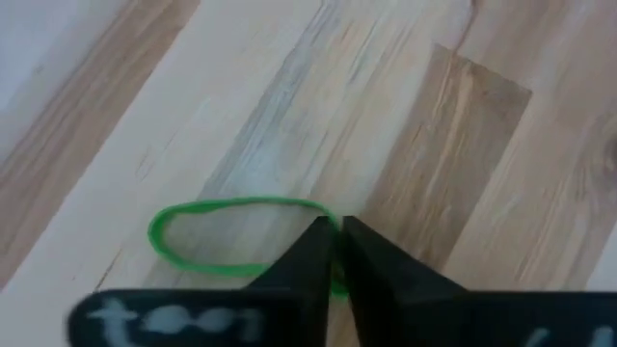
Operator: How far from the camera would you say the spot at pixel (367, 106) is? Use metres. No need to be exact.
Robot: 0.12 metres
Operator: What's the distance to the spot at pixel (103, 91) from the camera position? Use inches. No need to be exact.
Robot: 5 inches
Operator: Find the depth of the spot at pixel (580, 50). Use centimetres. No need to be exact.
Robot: 12 centimetres
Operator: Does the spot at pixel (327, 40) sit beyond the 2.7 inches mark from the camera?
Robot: yes
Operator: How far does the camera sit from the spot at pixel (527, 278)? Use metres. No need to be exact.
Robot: 0.11 metres
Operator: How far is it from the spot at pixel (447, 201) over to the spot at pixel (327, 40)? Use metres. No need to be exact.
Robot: 0.08 metres
